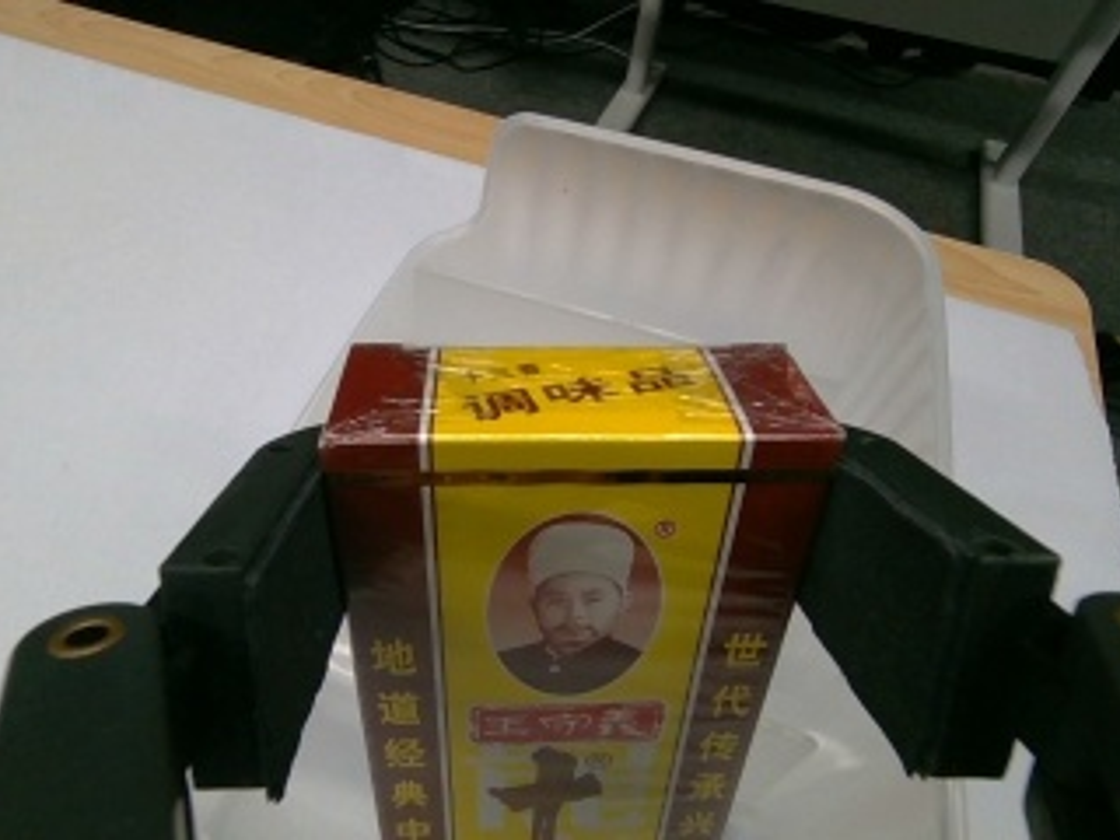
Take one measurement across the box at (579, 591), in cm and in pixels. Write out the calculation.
Real span: about 5.2 cm
Edges: (351, 591), (792, 591)
Apparent span = 792 - 351 = 441 px
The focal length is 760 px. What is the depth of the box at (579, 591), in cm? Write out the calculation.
Distance from the camera = focal length * real span / apparent span = 760 * 5.2 / 441 = 9.0 cm
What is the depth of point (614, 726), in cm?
10.3
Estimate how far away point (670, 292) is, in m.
0.246
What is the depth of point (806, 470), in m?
0.082
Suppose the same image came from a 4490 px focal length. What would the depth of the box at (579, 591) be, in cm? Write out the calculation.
Distance from the camera = focal length * real span / apparent span = 4490 * 5.2 / 441 = 52.9 cm
